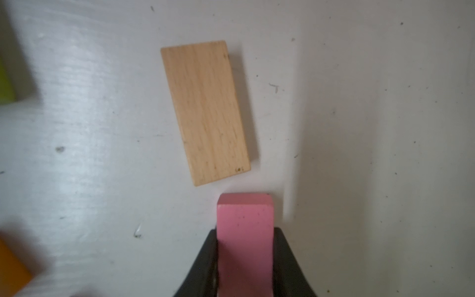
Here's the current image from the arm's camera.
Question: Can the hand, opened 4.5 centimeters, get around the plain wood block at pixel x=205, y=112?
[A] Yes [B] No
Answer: A

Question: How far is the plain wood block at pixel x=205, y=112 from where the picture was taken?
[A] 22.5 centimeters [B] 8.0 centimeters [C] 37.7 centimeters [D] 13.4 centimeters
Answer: B

